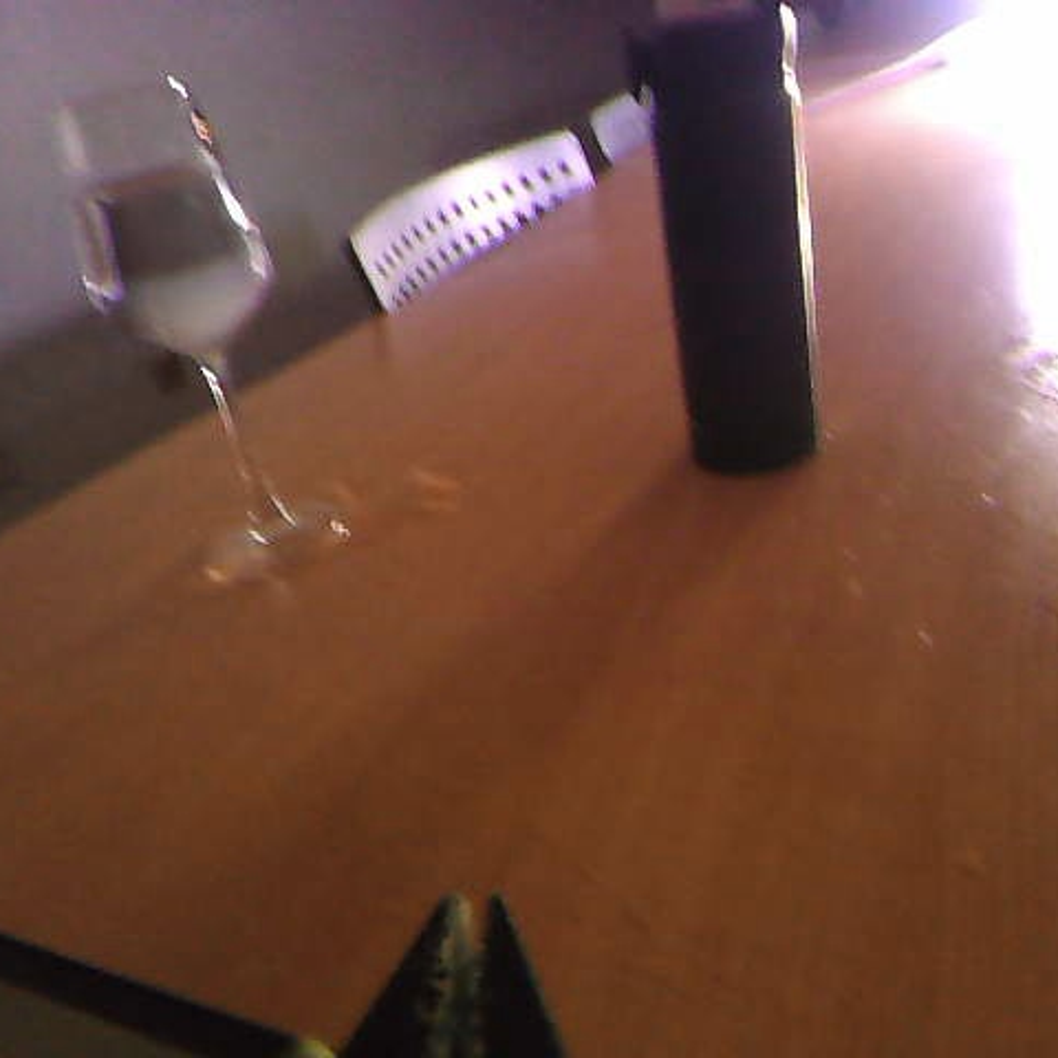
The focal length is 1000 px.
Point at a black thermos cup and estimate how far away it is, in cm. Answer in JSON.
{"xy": [717, 67], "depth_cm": 40.6}
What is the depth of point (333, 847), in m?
0.33
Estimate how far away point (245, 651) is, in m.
0.46
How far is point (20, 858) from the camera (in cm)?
36.6
